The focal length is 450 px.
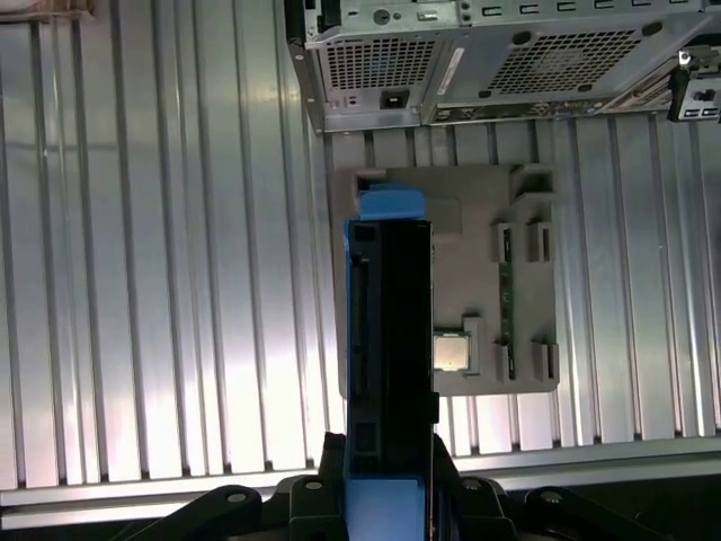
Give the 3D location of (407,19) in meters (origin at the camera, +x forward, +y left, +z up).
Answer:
(0.258, -0.027, 0.149)

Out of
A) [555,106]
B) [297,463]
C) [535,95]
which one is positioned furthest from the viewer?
[297,463]

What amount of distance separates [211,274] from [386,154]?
0.670 feet

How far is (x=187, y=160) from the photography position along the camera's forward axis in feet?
1.405

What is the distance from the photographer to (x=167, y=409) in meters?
0.427

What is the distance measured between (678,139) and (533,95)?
0.595 ft

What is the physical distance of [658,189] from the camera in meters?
0.431

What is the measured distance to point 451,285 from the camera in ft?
1.383

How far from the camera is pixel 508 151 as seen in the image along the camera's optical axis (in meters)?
0.431

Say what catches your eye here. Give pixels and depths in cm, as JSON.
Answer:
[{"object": "grey parts tray", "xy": [474, 209], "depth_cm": 42.3}, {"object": "bench", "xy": [168, 281], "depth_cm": 42.7}]

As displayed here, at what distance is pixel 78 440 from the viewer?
1.401 ft

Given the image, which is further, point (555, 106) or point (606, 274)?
point (606, 274)

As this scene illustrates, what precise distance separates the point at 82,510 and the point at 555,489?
0.481 m

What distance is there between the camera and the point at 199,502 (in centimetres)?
9.9

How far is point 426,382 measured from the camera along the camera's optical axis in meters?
0.123

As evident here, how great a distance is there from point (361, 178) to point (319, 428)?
239mm

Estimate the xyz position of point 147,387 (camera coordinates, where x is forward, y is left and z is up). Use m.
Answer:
(0.427, 0.206, -0.108)

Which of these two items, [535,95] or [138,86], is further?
[138,86]
